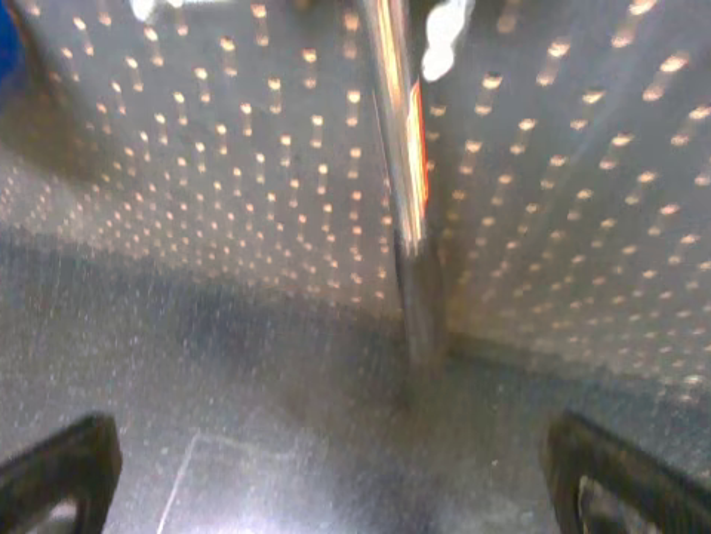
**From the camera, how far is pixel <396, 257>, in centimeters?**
~22.2 cm

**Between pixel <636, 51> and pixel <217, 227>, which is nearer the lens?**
Pixel <636, 51>

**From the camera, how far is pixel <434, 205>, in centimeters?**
~17.9 cm

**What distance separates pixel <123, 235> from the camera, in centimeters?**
~29.5 cm

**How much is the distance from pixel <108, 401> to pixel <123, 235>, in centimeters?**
~10.3 cm

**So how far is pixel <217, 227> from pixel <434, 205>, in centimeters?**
~12.4 cm

